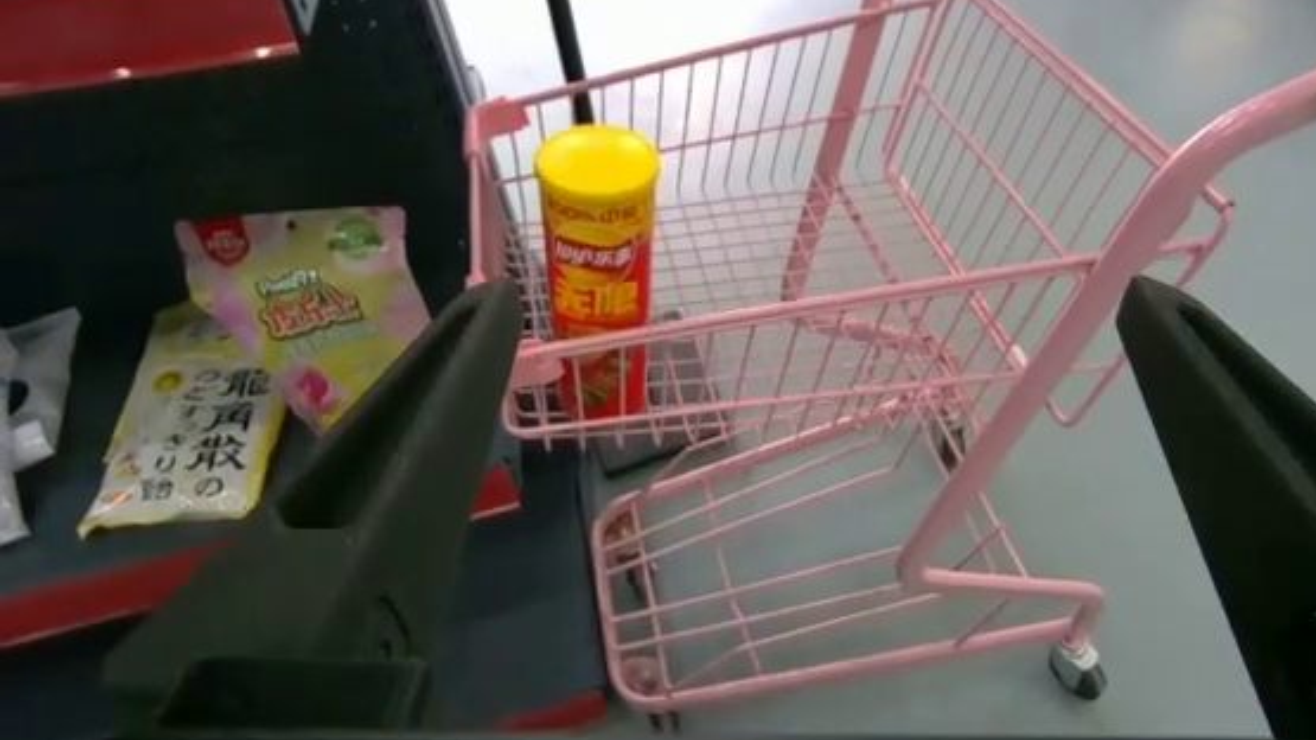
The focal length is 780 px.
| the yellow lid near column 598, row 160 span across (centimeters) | 6.6 |
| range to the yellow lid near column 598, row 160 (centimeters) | 42.8 |
